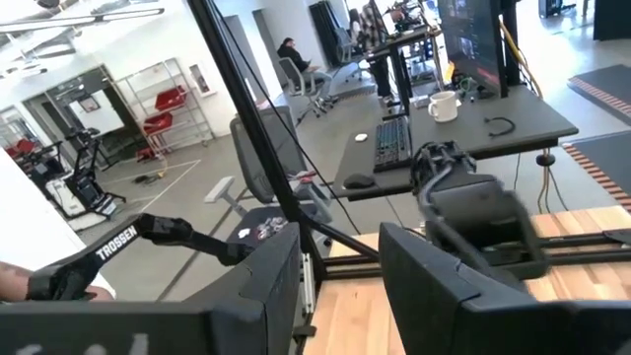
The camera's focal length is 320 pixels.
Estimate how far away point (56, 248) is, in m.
2.417
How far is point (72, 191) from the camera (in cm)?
409.4
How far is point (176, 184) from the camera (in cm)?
466.7
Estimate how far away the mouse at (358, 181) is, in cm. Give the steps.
Physical size ~ 11.8 cm
Edges: (344, 181), (375, 181)
Size in pixels = 375 - 344 = 31 px
Distance = focal length * physical size / size in pixels = 320 * 11.8 / 31 = 121.8 cm
